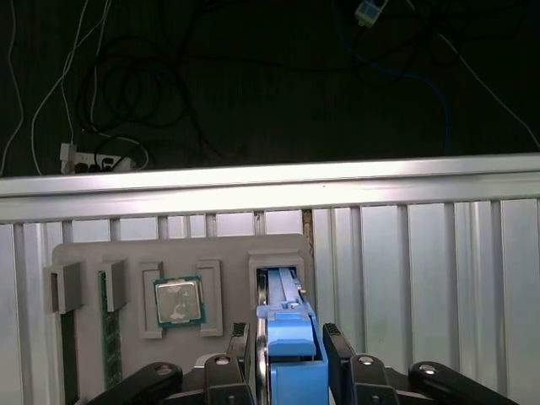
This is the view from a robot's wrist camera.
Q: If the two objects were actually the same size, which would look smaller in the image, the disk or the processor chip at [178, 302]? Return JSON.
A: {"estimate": "the processor chip"}
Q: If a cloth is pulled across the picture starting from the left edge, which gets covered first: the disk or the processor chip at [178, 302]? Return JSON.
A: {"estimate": "the processor chip"}
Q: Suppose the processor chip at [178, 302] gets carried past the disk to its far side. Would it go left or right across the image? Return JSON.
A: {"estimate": "right"}
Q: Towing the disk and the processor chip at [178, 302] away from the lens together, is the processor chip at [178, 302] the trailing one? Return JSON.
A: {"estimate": "no"}
